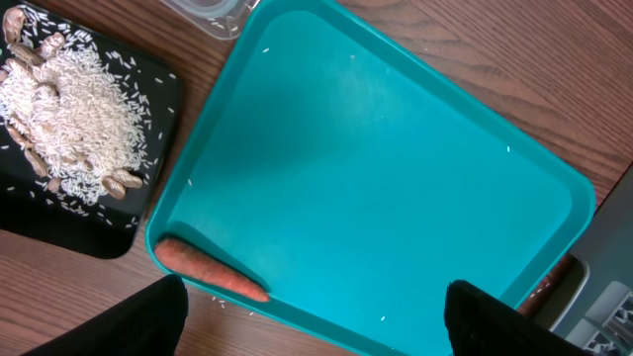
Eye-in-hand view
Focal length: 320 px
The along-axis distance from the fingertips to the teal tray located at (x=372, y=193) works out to two hundred twenty millimetres.
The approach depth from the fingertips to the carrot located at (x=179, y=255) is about one hundred seventy-two millimetres.
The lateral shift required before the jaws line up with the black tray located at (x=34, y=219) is two hundred sixty-seven millimetres left.
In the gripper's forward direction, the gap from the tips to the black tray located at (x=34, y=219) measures one hundred eighty-one millimetres.
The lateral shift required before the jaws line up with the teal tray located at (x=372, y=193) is fifty-seven millimetres right.
